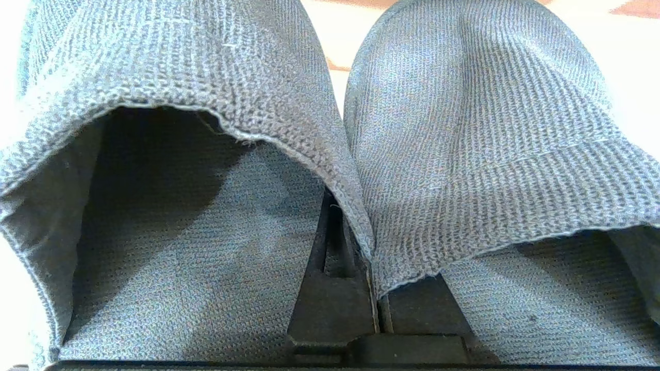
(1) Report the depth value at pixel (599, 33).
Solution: Roughly 47.3 cm.
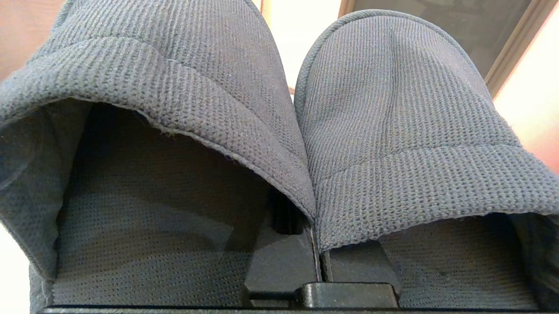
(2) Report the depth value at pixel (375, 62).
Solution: Roughly 11.9 cm.
